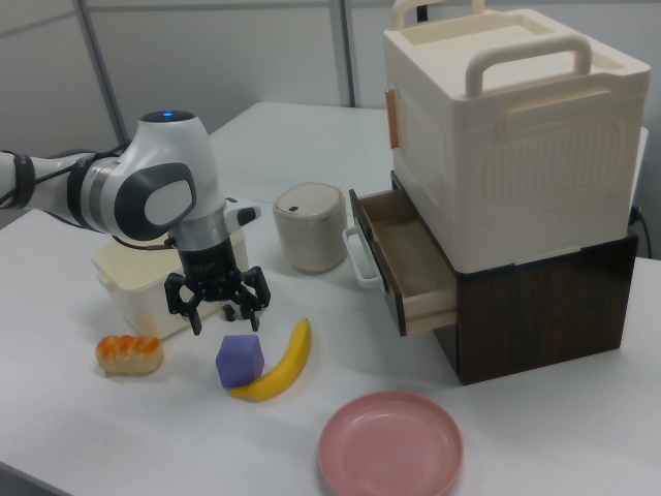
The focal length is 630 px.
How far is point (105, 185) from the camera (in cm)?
72.1
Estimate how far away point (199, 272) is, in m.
0.86
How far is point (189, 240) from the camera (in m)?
0.83
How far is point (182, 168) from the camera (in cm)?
76.1
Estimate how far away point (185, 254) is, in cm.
85.7
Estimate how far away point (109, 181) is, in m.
0.72
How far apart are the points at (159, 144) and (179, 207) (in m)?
0.08
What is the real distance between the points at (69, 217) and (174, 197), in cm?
14.0
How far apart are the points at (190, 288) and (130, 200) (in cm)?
23.1
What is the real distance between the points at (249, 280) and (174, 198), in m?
0.20
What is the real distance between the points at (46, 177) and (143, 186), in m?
0.13
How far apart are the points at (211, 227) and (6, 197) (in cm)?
24.3
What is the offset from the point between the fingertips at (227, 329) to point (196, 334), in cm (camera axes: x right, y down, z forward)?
-4.6, 0.7, -0.5
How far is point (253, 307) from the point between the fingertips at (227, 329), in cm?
7.2
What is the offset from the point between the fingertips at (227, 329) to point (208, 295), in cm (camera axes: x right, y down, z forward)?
-2.1, -5.6, -4.7
